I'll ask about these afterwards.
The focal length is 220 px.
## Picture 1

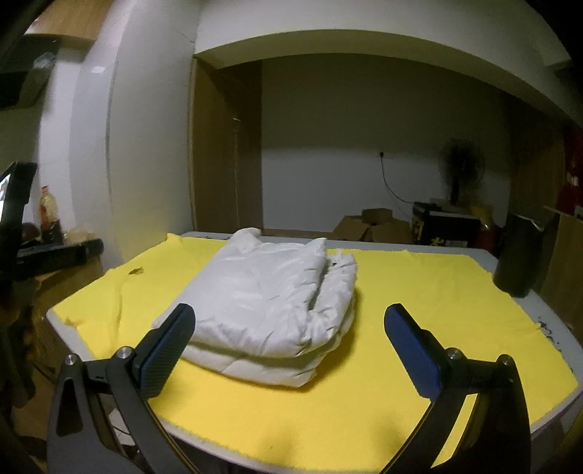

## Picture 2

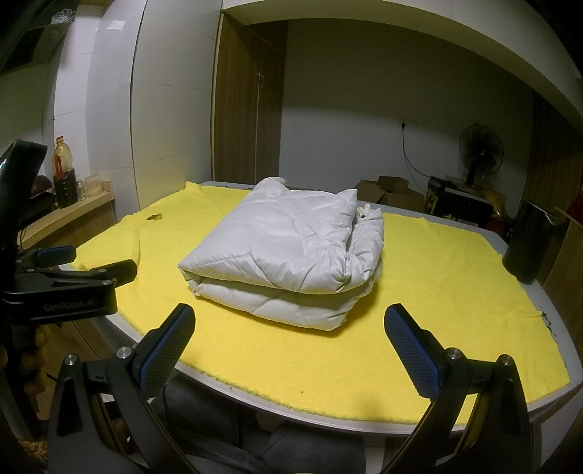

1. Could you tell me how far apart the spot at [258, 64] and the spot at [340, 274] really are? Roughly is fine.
Straight-line distance, the spot at [258, 64] to the spot at [340, 274]: 1599 millimetres.
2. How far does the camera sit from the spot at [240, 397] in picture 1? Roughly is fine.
Seen from the camera, the spot at [240, 397] in picture 1 lies at a depth of 276 millimetres.
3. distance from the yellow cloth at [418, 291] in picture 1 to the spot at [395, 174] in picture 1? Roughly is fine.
The real-world distance between the yellow cloth at [418, 291] in picture 1 and the spot at [395, 174] in picture 1 is approximately 1489 millimetres.
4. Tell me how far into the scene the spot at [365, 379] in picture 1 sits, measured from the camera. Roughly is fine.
The distance between the camera and the spot at [365, 379] in picture 1 comes out to 303 millimetres.
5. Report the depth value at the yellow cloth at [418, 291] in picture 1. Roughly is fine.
By my estimate, the yellow cloth at [418, 291] in picture 1 is 544 millimetres from the camera.
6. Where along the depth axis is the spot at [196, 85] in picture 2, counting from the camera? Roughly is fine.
The photo places the spot at [196, 85] in picture 2 at a depth of 808 millimetres.
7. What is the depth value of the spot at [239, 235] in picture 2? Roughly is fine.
The spot at [239, 235] in picture 2 lies at roughly 374 millimetres from the camera.
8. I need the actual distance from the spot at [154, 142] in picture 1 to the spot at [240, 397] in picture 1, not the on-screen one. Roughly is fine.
In the real scene, the spot at [154, 142] in picture 1 and the spot at [240, 397] in picture 1 are separated by 1018 millimetres, point to point.
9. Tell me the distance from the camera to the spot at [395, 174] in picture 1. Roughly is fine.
The spot at [395, 174] in picture 1 sits 1737 millimetres from the camera.
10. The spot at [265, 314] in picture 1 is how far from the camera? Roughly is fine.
Along the camera's viewing axis, the spot at [265, 314] in picture 1 is 312 millimetres out.
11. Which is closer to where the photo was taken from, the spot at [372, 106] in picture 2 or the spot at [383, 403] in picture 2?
Checking the spot at [372, 106] in picture 2 against the spot at [383, 403] in picture 2, the one with less depth is the spot at [383, 403] in picture 2.
